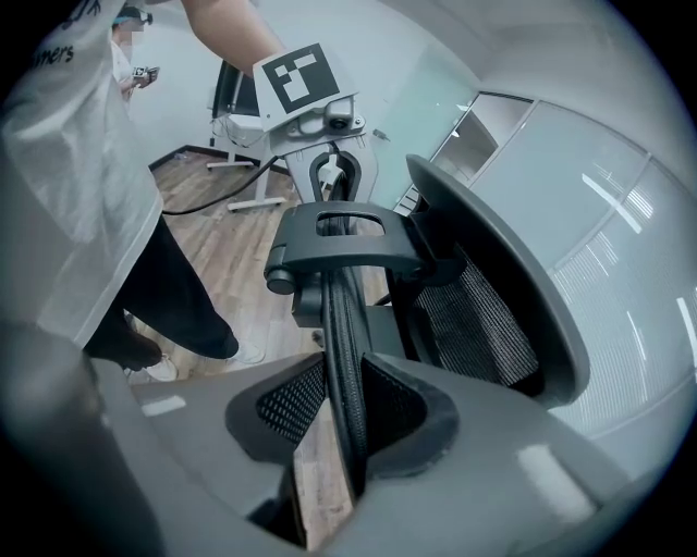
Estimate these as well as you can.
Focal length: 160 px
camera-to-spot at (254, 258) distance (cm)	114.9
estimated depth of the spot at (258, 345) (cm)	84.3
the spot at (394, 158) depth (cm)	198.4
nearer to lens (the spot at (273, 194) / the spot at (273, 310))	spot at (273, 310)
